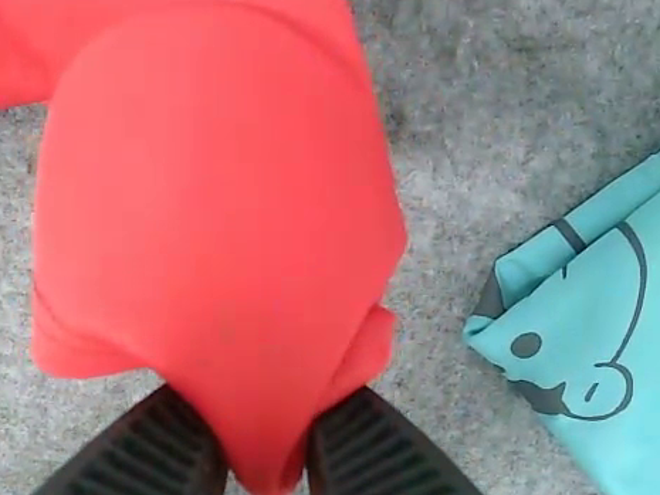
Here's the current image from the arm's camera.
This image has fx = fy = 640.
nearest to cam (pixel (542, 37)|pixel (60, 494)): pixel (60, 494)
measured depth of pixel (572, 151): 9.5 in
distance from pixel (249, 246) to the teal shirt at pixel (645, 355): 7.4 in
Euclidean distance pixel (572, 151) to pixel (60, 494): 8.3 in
